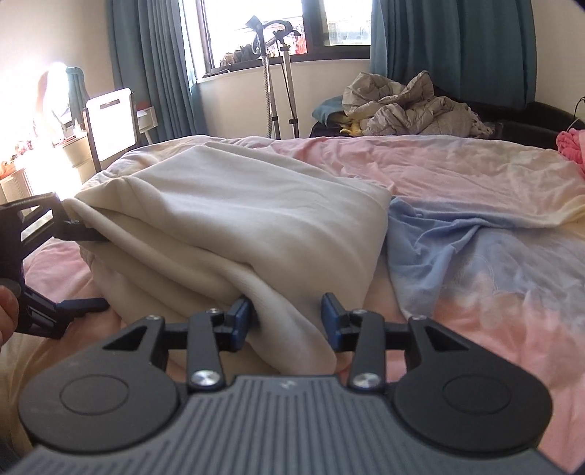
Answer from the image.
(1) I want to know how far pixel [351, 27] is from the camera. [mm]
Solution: 1361 mm
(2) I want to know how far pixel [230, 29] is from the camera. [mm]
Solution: 1546 mm
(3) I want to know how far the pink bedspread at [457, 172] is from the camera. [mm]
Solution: 446 mm
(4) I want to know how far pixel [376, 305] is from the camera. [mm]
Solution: 221 mm
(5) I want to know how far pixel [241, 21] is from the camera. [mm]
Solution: 1497 mm
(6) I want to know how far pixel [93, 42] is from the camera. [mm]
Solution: 1219 mm
